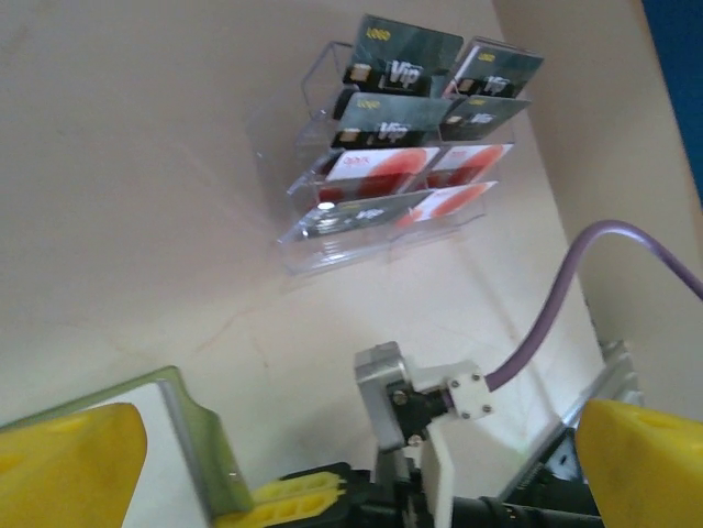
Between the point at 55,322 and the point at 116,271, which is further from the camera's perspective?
the point at 116,271

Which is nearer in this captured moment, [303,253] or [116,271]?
[116,271]

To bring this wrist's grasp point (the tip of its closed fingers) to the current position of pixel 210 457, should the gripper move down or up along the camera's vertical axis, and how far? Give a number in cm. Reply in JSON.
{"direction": "down", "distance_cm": 6.0}

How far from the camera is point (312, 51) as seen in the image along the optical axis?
1.092 feet

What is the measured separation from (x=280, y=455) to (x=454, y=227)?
0.249m

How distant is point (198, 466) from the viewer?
0.700 feet

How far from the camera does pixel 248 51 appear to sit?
0.973 feet

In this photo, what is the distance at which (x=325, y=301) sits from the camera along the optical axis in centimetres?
29.9

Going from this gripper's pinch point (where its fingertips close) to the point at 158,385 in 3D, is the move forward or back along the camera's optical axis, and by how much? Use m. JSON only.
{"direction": "forward", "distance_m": 0.130}

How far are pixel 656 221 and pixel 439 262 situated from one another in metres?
0.354

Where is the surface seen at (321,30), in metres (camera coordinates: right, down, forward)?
(-0.025, -0.186, 0.343)

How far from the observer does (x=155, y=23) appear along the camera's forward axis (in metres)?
0.258

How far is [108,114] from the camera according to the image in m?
0.232

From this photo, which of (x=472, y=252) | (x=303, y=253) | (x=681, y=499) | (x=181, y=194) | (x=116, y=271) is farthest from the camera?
(x=472, y=252)

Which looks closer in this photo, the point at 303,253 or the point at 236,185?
the point at 236,185

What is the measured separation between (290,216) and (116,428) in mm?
219

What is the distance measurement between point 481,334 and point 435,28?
316mm

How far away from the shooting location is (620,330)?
610 mm

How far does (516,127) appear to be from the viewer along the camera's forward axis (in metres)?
0.518

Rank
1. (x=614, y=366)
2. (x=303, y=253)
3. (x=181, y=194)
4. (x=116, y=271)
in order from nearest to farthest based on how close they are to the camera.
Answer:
(x=116, y=271)
(x=181, y=194)
(x=303, y=253)
(x=614, y=366)

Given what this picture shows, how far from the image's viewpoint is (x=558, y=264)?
20.58 inches

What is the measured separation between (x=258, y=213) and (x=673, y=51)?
525 millimetres

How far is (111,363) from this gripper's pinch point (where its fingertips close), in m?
0.170

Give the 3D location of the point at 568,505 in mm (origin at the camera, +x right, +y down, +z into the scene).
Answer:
(183, 205, 362)

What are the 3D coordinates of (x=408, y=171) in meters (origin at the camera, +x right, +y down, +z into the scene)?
(0.038, -0.063, 0.294)

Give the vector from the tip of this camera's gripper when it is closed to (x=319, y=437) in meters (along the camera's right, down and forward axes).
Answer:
(-0.023, 0.077, 0.183)

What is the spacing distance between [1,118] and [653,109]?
0.629 meters
